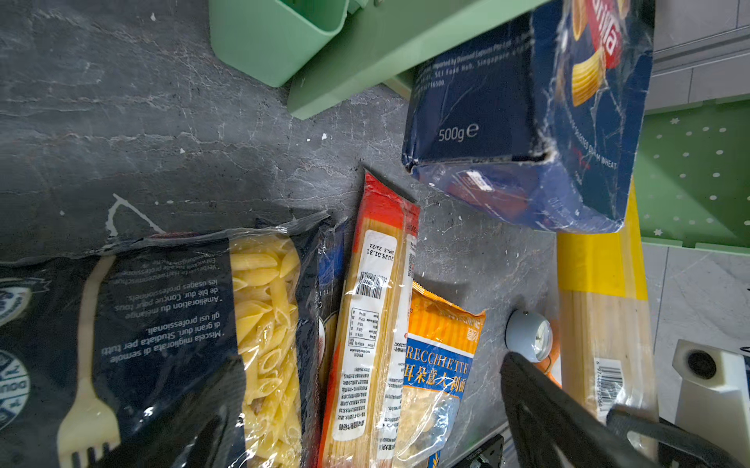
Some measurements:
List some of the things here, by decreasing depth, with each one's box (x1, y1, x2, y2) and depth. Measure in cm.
white cylindrical container: [505, 310, 552, 363]; 47.8 cm
yellow spaghetti package: [393, 283, 486, 468]; 31.0 cm
penne pasta bag: [318, 172, 420, 468]; 22.2 cm
green plastic bin: [209, 0, 348, 87]; 14.7 cm
green plastic shelf: [287, 0, 546, 119]; 12.3 cm
penne pasta bag: [0, 212, 341, 468]; 12.0 cm
dark blue pasta box: [403, 0, 654, 233]; 8.8 cm

